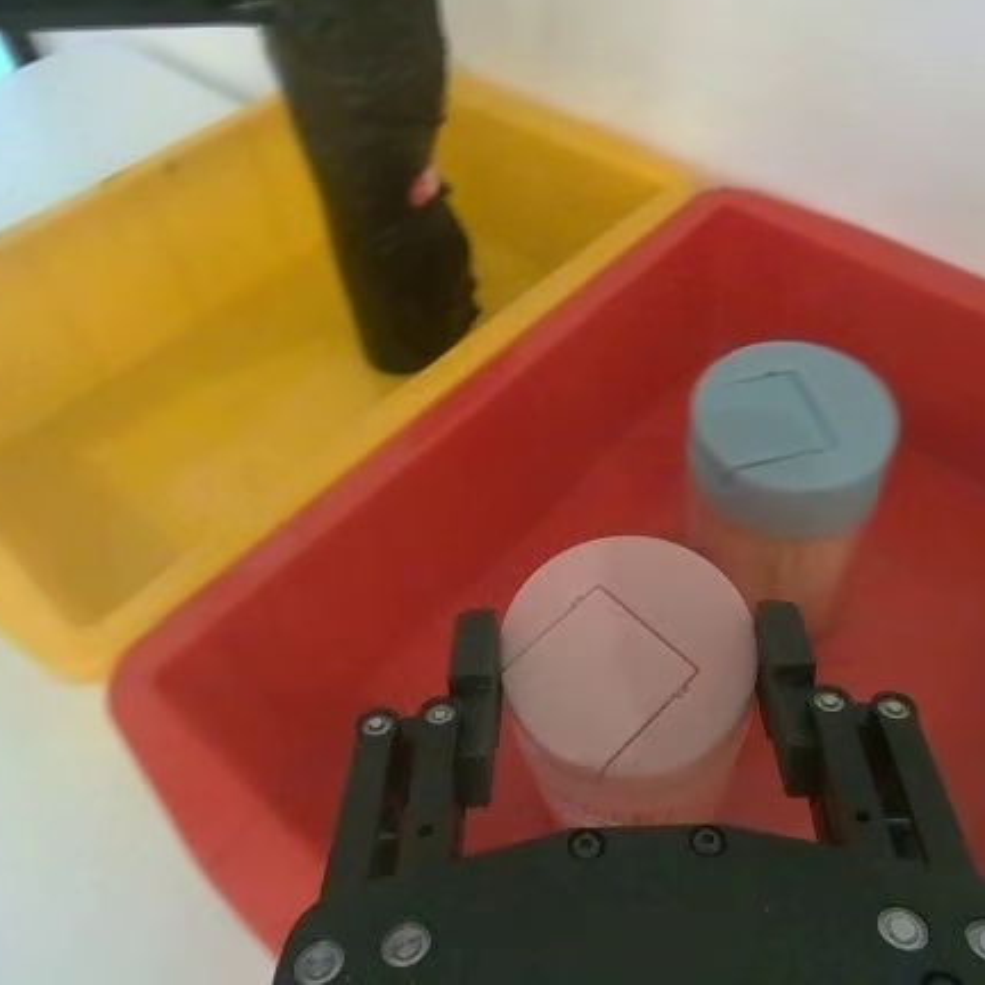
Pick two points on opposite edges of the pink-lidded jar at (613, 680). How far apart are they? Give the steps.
Physical size: about 4.4 cm
Edge pixels: (505, 680), (755, 680)
Size in the image = 755 - 505 = 250 px
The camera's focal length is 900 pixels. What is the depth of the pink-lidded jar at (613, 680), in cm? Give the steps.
Depth = focal length * physical size / size in the image = 900 * 4.4 / 250 = 15.8 cm
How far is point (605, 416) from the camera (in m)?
0.326
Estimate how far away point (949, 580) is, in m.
0.298
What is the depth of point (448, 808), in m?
0.133
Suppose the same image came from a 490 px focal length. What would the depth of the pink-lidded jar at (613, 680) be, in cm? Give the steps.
Depth = focal length * physical size / size in the image = 490 * 4.4 / 250 = 8.6 cm
